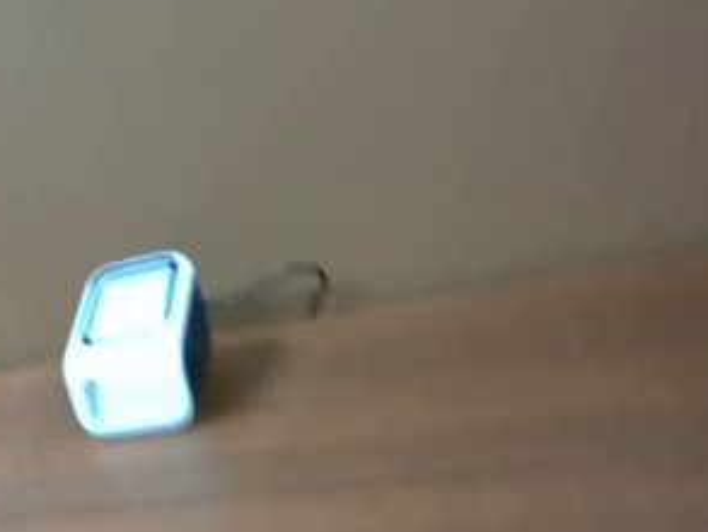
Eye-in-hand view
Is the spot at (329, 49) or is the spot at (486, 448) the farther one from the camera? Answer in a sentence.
Of the spot at (329, 49) and the spot at (486, 448), the one farther from the camera is the spot at (329, 49).
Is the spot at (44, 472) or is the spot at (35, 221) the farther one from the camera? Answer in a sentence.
Of the spot at (44, 472) and the spot at (35, 221), the one farther from the camera is the spot at (35, 221).
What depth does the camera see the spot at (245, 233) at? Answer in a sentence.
The distance between the lens and the spot at (245, 233) is 25.3 in.
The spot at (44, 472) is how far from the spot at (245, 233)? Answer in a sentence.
The distance from the spot at (245, 233) to the spot at (44, 472) is 9.8 in.
